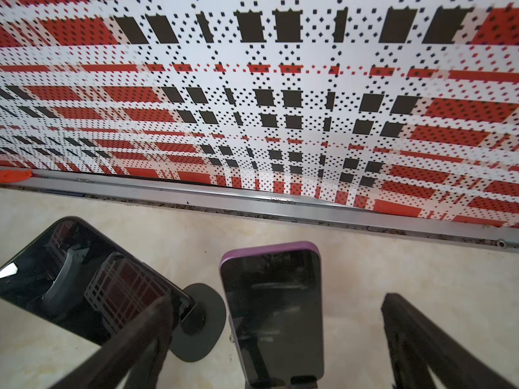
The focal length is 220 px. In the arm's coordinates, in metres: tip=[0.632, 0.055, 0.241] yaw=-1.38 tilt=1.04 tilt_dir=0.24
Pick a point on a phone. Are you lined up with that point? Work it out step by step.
Phone: pixel (270, 276)
Spot straight below the gripper: (286, 325)
Offset right in the picture ~ -0.008 m
Offset up in the picture ~ 0.026 m
Picture right, in the arm's axes = (cos(yaw), sin(yaw)) = (cos(-1.38), sin(-1.38)) = (0.190, -0.982)
Picture up, in the arm's axes = (-sin(yaw), cos(yaw)) = (0.982, 0.190)
Move = offset right * picture right + offset up * picture up = -0.008 * (0.190, -0.982) + 0.026 * (0.982, 0.190) = (0.024, 0.013) m
Goal = tip + move = (0.632, 0.055) + (0.024, 0.013) = (0.656, 0.068) m
Distance to move = sqrt(0.024**2 + 0.013**2) = 0.027 m
Lined up (within 0.02 m)? 0.027 >= 0.02, so no
